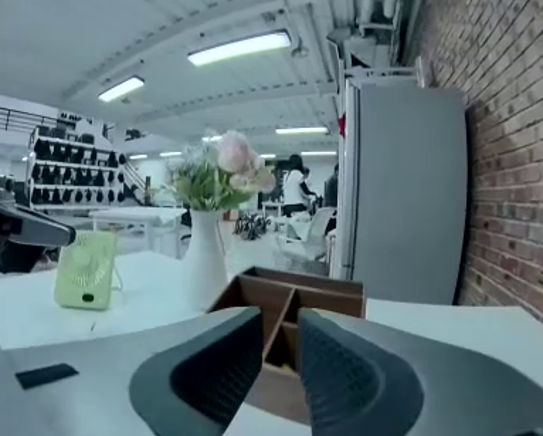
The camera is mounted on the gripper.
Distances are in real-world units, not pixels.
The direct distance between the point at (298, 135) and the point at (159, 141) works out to 2.99 meters.
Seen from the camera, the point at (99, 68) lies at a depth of 2.48 meters.
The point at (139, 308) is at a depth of 0.39 meters.
